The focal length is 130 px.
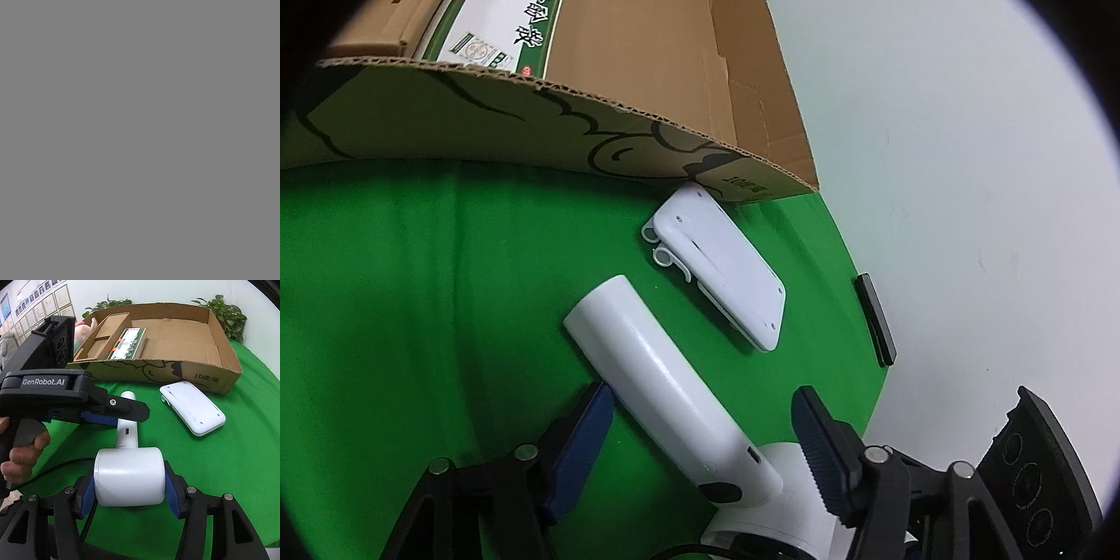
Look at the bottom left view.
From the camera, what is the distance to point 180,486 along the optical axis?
0.266 ft

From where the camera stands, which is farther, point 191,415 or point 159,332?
point 159,332

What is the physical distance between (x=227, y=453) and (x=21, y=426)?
262 millimetres

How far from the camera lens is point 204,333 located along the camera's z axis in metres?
0.323

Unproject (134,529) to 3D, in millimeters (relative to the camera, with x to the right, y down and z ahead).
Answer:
(-4, 129, 117)

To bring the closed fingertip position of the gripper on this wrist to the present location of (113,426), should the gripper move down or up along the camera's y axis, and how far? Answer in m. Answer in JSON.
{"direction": "up", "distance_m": 0.033}

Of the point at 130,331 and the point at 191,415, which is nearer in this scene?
the point at 191,415

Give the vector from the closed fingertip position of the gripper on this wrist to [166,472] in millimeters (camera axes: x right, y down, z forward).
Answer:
(30, -1, -25)

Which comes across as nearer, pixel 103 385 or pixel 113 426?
pixel 113 426

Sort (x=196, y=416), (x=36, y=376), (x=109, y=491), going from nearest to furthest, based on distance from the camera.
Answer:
(x=36, y=376) → (x=109, y=491) → (x=196, y=416)

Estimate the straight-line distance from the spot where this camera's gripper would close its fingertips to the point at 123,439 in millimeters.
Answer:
27

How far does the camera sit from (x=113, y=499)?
0.312ft

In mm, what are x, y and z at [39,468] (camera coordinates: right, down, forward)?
(-178, 84, 172)

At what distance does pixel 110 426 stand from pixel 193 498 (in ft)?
0.546

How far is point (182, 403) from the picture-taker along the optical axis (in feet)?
0.635

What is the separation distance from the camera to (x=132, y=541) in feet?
0.348

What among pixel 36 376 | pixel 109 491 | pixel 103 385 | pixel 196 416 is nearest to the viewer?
pixel 36 376

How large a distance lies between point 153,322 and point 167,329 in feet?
0.281

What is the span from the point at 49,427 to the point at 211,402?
11.91 inches

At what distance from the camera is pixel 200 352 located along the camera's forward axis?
0.285 metres

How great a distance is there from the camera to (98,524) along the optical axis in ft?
0.400

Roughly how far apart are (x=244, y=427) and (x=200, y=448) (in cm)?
10.5

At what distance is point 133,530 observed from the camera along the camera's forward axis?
11.6 centimetres

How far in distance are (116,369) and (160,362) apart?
0.294 ft

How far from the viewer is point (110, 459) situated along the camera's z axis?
10.8 centimetres

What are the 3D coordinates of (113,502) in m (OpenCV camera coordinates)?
(-0.022, 0.071, 0.096)

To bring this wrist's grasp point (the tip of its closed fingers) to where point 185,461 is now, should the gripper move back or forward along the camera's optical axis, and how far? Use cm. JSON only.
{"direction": "forward", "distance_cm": 3.8}
